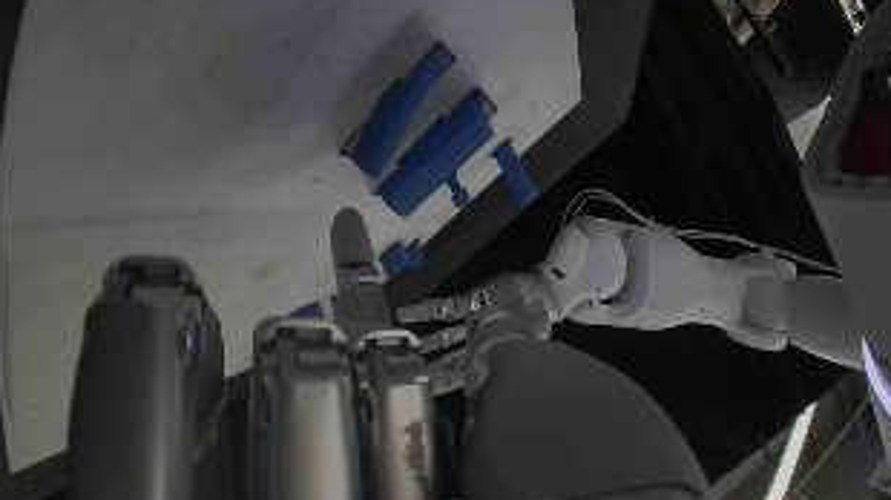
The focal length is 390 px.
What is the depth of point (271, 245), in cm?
20.2
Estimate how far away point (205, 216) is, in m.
0.142
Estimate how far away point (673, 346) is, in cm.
123.4
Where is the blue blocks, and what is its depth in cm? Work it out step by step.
Location: (426, 145)
Endpoints: (388, 206), (489, 105)
Size in the image = √((489 − 388)² + (206 − 105)²) = 143 px
Real size ≈ 6.5 cm
Depth = focal length × real size / size in the image = 390 × 6.5 / 143 = 17.7 cm
